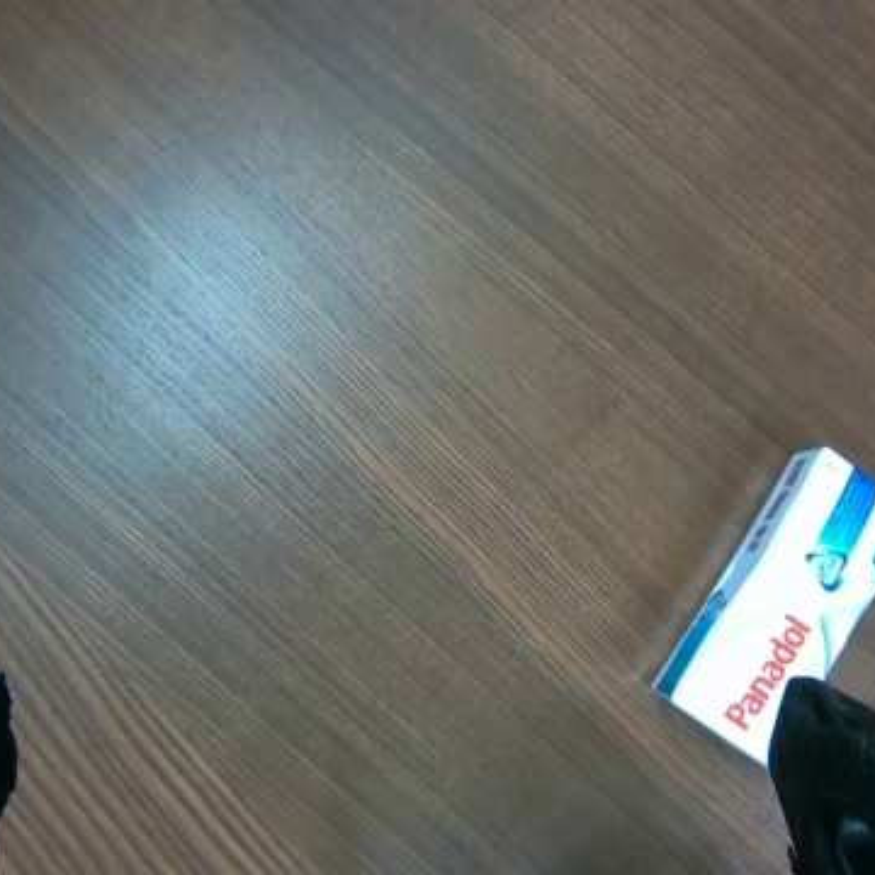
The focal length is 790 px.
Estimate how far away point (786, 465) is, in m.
0.341
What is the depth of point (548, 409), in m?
0.336
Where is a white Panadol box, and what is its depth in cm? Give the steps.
Location: (830, 533)
Opposite edges: (707, 725), (867, 475)
Span in the image = sqrt((867 - 707)**2 + (725 - 475)**2) = 297 px
Physical span ~ 11.9 cm
Distance from the camera = focal length * physical span / span in the image = 790 * 11.9 / 297 = 31.7 cm
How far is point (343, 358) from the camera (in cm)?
33.2
